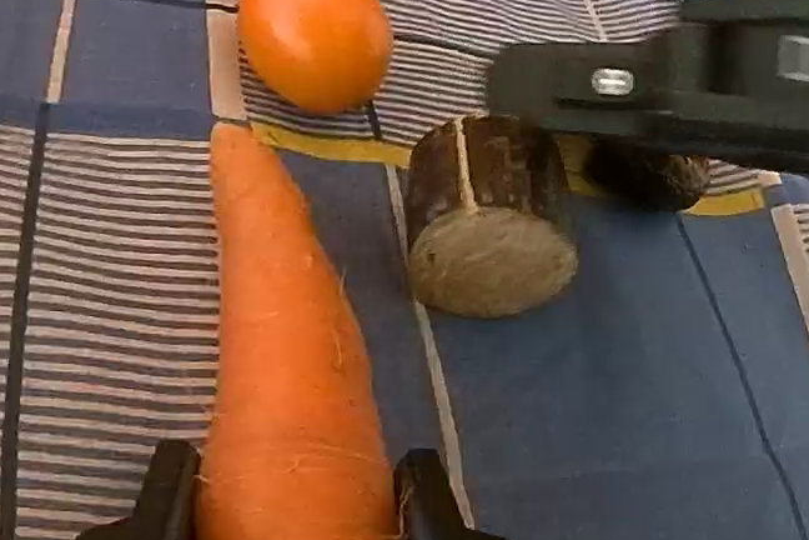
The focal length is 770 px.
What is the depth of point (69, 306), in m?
0.133
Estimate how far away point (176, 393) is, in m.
0.131
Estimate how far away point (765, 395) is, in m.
0.172
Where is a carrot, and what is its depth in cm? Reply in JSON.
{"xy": [296, 509], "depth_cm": 10.0}
